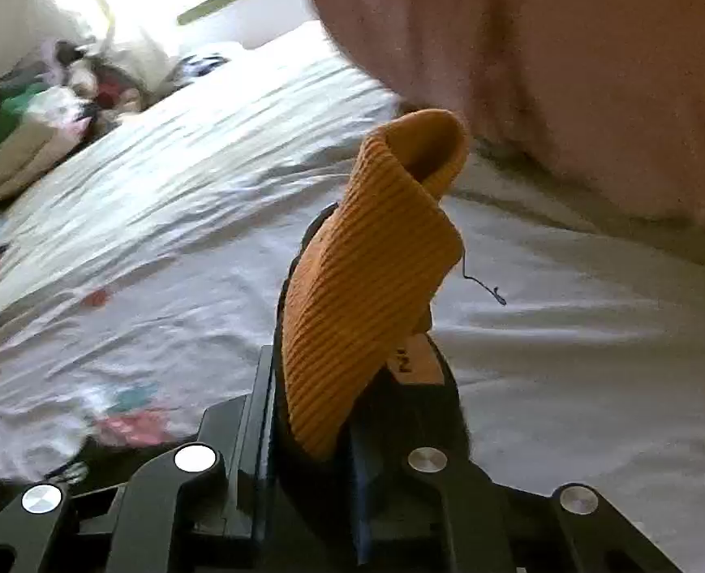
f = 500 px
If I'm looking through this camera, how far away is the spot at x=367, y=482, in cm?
7.1 cm.

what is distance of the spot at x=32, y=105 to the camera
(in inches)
57.3 in.

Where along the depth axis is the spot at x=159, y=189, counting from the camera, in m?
0.835 m.

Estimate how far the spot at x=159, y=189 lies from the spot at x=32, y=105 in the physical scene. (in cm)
113.1 cm.

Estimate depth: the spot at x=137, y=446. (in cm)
37.2 cm.

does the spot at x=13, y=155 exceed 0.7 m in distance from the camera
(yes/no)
Yes.

